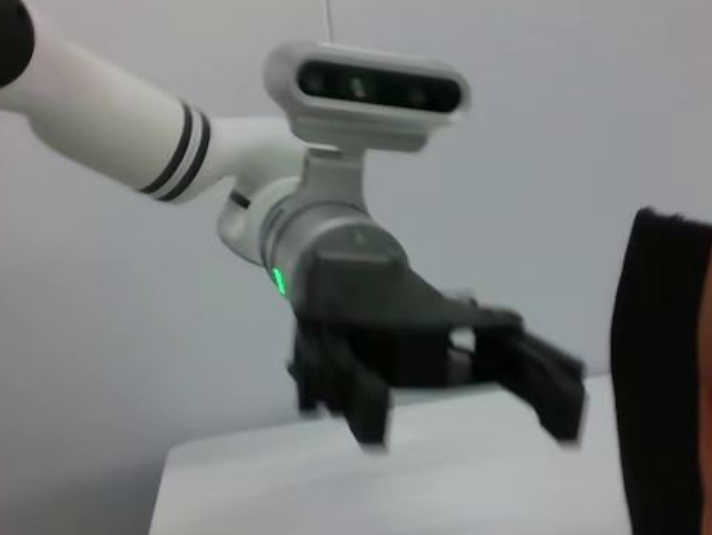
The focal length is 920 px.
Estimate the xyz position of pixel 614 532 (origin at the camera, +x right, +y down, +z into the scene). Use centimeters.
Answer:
(15.3, 15.7, 54.1)

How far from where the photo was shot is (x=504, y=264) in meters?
0.884

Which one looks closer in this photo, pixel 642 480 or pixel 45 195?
pixel 642 480

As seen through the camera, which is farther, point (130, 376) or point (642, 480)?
point (130, 376)

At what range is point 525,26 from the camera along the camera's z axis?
862mm

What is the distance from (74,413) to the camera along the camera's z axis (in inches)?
33.51

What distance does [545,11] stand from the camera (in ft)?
2.831

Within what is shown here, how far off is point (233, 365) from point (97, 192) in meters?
0.196

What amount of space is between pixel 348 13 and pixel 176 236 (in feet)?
0.830

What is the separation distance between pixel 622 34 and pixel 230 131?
0.476 metres

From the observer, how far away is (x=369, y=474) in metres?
0.694

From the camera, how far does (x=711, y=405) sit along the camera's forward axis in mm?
253

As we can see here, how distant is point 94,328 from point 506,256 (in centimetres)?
38.5

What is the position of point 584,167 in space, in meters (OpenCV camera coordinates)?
(0.219, -0.096, 0.884)

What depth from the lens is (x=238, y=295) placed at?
0.859m

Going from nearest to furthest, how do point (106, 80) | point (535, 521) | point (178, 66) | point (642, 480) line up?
point (642, 480), point (106, 80), point (535, 521), point (178, 66)

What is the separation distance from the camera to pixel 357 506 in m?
0.630

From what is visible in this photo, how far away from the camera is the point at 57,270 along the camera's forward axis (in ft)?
2.746

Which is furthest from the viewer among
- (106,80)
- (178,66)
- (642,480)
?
(178,66)

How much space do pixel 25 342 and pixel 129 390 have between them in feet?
0.322

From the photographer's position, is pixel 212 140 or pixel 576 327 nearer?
pixel 212 140

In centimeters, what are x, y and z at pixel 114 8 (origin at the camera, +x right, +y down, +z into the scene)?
(-20.5, -22.1, 81.4)

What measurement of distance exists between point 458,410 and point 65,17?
1.579 feet
